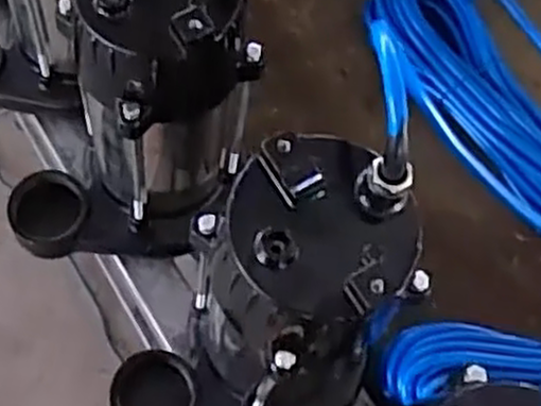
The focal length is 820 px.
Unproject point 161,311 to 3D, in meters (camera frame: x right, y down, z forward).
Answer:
(-0.076, 0.076, 0.579)

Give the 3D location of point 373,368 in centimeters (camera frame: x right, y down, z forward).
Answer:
(6.7, 10.8, 55.8)

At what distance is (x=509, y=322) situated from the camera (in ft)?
2.031

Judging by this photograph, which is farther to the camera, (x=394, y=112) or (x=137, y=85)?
(x=137, y=85)

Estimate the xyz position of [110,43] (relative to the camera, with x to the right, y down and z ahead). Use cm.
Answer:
(-7.7, -7.7, 39.2)

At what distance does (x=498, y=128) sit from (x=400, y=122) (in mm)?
310

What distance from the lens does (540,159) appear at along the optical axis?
614mm

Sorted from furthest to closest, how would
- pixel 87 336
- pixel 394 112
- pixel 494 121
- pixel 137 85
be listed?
pixel 87 336, pixel 494 121, pixel 137 85, pixel 394 112

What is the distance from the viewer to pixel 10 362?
1360 mm

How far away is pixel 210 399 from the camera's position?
0.529 m

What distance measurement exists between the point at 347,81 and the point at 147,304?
243 mm

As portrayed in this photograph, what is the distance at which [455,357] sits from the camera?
0.550 m

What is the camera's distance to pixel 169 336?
0.575 metres

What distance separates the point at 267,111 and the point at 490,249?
196mm

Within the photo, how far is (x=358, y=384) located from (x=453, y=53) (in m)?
0.258

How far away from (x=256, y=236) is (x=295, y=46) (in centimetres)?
35.0

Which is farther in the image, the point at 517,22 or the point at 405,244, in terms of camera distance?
the point at 517,22

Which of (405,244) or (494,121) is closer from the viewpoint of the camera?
(405,244)

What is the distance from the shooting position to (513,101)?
2.052ft

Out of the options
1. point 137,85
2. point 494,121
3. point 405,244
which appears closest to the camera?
point 405,244

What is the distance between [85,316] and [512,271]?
909mm

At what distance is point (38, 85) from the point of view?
605 millimetres

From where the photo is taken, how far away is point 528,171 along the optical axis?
24.06 inches
